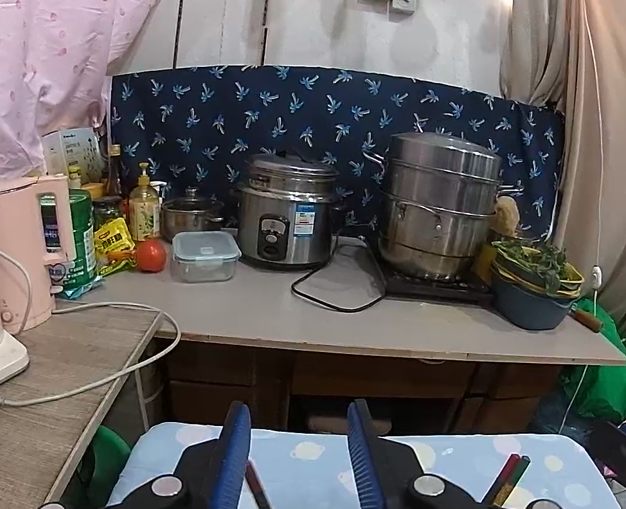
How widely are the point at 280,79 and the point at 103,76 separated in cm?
51.5

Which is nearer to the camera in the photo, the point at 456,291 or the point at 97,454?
the point at 97,454

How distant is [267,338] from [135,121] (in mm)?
854

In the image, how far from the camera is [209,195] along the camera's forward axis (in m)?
1.22

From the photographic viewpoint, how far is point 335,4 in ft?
3.59

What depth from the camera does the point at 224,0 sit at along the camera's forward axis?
107.2 cm

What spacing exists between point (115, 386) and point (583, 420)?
117.2 centimetres

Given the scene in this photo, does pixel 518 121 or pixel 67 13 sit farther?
pixel 518 121

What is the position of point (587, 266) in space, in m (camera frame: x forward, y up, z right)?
(1.055, -0.008, 0.888)

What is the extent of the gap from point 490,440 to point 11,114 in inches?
42.42

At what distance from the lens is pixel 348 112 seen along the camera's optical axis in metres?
1.10

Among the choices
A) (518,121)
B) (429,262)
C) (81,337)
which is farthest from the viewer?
(518,121)

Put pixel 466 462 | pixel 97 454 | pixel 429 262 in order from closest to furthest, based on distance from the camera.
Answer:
1. pixel 466 462
2. pixel 97 454
3. pixel 429 262

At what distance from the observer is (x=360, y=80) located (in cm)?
107.1

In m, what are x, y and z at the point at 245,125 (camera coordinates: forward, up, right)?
(1.115, 0.383, -0.193)

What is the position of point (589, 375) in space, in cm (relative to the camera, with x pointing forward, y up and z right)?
(85.1, -30.0, 76.5)

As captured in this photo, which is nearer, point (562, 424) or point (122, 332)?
point (122, 332)

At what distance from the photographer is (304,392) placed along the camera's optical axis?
2.677 feet

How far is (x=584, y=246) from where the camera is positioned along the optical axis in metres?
1.05

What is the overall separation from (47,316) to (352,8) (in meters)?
1.20

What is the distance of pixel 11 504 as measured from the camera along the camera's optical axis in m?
0.24

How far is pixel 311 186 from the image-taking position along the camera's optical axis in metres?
0.92

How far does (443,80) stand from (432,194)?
60.9 centimetres
